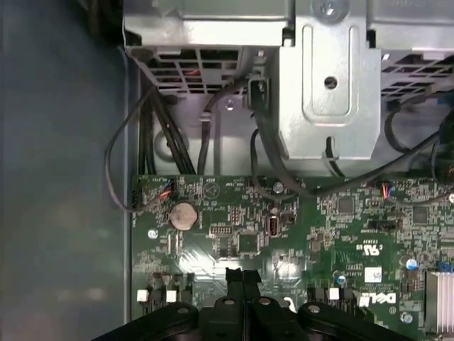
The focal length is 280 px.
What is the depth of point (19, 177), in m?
0.103
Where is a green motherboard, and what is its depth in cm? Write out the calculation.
Location: (358, 252)
Endpoints: (132, 242), (439, 266)
Size in the image = √((439 - 132)² + (266 - 242)²) = 308 px
Real size ≈ 23.9 cm
Depth = focal length · real size / size in the image = 280 · 23.9 / 308 = 21.7 cm
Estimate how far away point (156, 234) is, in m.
0.213
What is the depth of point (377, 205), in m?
0.216
